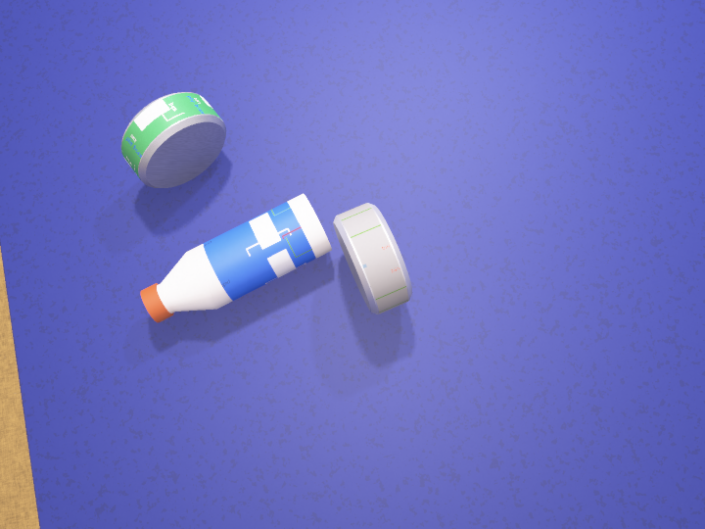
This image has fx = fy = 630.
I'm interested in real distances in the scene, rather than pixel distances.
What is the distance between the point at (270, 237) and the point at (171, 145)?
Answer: 11.0 centimeters
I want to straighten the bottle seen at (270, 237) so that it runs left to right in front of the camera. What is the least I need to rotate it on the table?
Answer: 27 degrees
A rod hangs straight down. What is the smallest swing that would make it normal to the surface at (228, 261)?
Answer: 10 degrees
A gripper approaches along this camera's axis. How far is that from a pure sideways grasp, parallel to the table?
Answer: 75 degrees
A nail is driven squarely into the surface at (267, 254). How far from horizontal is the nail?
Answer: 59 degrees
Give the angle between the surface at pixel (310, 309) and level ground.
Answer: 0 degrees
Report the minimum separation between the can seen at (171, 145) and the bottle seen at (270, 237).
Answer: 6.6 centimeters
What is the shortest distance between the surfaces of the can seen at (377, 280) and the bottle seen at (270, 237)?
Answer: 0.8 centimeters
